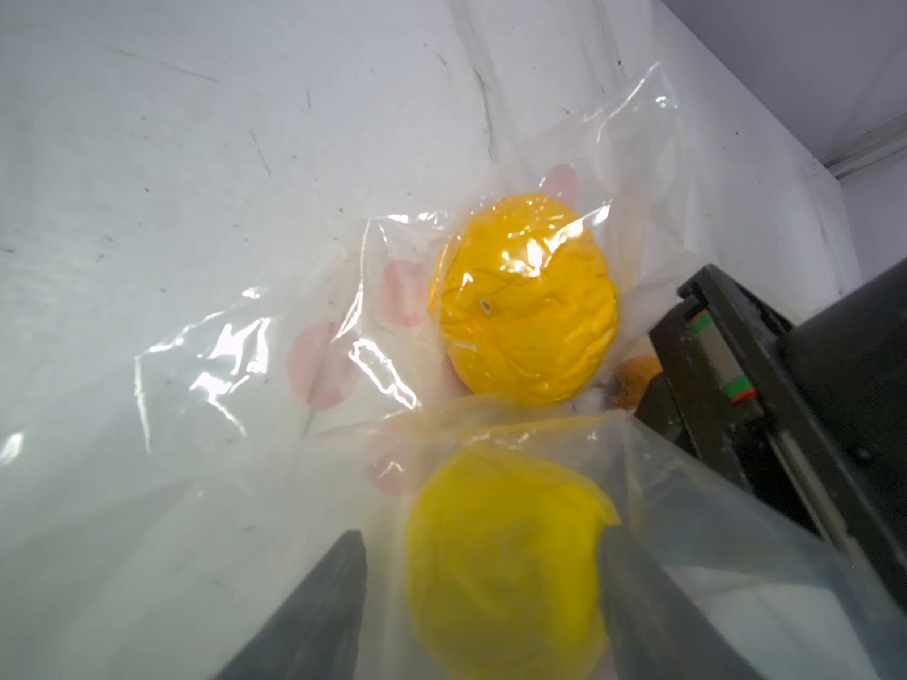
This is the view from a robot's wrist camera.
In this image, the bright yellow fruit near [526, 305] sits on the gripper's right.
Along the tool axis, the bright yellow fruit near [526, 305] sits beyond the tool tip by 5.6 cm.
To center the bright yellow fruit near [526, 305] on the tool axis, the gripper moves 1.4 cm right and 3.8 cm up.
